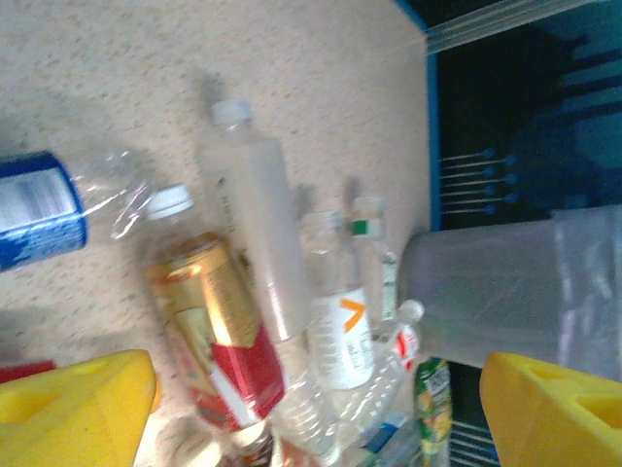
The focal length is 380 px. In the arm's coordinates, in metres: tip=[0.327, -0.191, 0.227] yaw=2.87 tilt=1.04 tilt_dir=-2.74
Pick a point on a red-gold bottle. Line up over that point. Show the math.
Red-gold bottle: at (219, 341)
Where the gripper would land: (28, 310)
Gap right in the image ≈ 0.093 m
Gap up in the image ≈ -0.024 m
Image right, in the arm's axes = (cos(yaw), sin(yaw)) = (cos(2.87), sin(2.87)) = (-0.963, 0.268)
Image up, in the arm's axes = (-sin(yaw), cos(yaw)) = (-0.268, -0.963)
Move = gap right × image right + gap up × image up = 0.093 × (-0.963, 0.268) + (-0.024) × (-0.268, -0.963) = (-0.083, 0.048) m
Goal = tip + move = (0.327, -0.191) + (-0.083, 0.048) = (0.244, -0.143) m
Distance to move = √((-0.083)² + 0.048²) = 0.096 m
Lined up before moving (within 0.02 m)? 0.096 ≥ 0.02, so no
